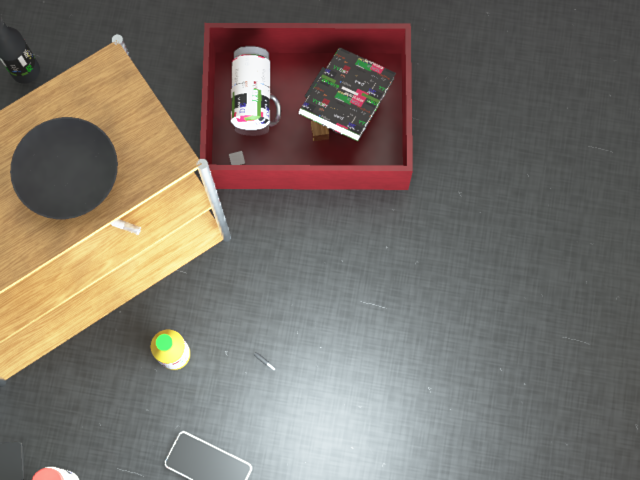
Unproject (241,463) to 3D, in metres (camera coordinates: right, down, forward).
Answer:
(-0.145, 0.414, 2.108)

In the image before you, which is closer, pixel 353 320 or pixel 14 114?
pixel 14 114

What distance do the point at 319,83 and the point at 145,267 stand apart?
48.8 centimetres

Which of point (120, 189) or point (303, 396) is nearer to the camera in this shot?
point (120, 189)

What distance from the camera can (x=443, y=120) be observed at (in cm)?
228.3

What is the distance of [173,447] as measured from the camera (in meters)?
2.116

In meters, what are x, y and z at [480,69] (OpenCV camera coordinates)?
(0.326, -0.346, 2.311)

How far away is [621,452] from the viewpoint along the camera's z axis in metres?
2.117

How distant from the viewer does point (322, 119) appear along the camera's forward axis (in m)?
2.126

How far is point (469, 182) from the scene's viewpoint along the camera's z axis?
225.0 cm

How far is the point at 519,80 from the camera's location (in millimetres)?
2304

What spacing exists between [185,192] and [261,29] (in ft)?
1.326

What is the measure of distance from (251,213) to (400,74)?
417mm

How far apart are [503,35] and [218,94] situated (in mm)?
595

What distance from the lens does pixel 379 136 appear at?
89.47 inches

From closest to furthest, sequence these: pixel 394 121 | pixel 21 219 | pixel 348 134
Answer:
1. pixel 21 219
2. pixel 348 134
3. pixel 394 121

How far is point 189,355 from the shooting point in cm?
216.1
